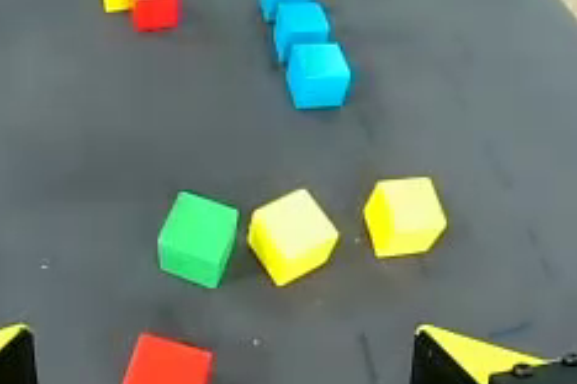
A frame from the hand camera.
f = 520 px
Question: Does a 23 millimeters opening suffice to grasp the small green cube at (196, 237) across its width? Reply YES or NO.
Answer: NO

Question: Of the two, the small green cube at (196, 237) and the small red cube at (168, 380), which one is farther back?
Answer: small green cube

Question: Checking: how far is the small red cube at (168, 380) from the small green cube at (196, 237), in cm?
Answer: 6.7

